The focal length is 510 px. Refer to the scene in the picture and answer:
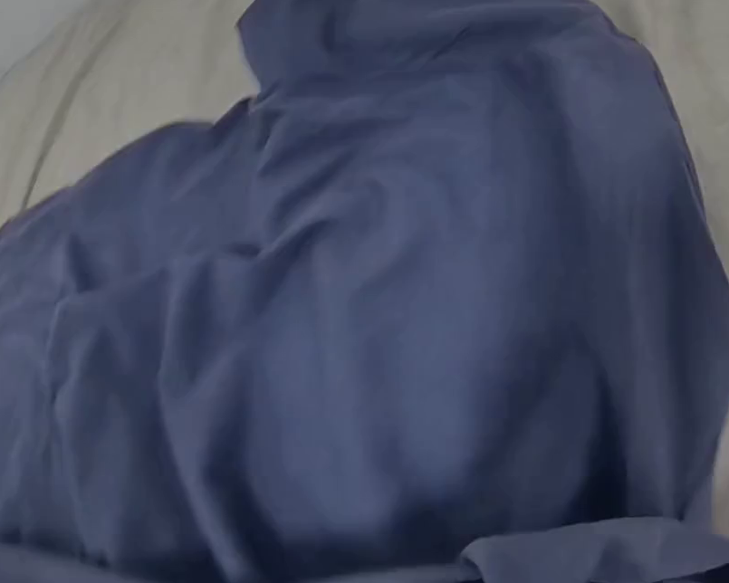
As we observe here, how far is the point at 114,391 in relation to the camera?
0.719 ft

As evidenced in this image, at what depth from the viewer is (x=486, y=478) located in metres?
0.14

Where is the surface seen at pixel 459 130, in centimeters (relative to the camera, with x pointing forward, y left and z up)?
(18.8, -3.3, 6.1)

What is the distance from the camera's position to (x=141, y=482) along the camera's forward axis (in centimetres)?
19.7

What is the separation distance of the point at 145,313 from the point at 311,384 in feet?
0.32

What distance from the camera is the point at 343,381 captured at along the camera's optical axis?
0.17 meters

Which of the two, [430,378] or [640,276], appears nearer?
[640,276]

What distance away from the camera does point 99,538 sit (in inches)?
7.71

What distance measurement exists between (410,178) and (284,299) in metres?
0.07

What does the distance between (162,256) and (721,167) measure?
24.8 cm

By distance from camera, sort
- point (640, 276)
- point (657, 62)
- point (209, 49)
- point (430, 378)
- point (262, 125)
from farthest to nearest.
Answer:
point (209, 49) → point (262, 125) → point (657, 62) → point (430, 378) → point (640, 276)

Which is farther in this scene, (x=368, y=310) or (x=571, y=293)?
(x=368, y=310)

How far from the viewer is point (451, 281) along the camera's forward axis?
0.17 meters

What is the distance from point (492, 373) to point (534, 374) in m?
0.01

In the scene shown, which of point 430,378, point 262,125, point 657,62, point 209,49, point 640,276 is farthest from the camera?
point 209,49

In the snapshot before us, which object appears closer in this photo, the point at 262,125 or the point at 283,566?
the point at 283,566

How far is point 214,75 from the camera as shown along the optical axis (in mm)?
347

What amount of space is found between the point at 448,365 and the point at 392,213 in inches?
2.46

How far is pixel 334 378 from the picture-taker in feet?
0.57

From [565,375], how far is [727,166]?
0.10 m

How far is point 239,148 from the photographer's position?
0.846 feet

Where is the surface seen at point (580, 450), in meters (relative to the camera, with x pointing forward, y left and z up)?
(0.130, -0.060, -0.045)

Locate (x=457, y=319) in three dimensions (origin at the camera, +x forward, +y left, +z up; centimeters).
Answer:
(16.0, -2.9, -0.9)
